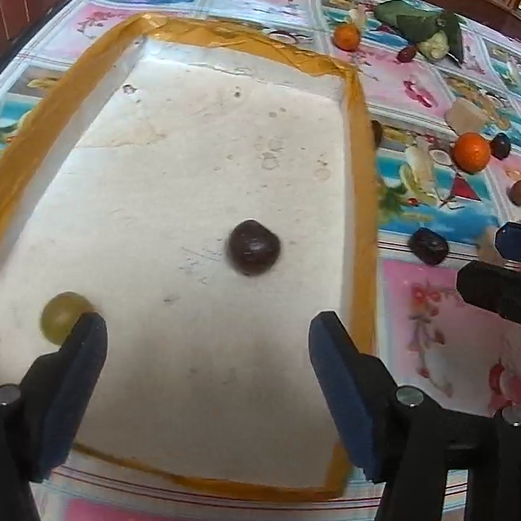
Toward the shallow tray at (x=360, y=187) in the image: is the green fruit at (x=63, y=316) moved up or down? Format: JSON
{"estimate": "up"}
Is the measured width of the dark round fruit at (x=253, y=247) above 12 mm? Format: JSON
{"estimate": true}
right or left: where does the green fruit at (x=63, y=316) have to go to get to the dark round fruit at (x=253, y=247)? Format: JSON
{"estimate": "right"}
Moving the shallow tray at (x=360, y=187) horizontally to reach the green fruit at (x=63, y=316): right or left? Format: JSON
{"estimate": "left"}
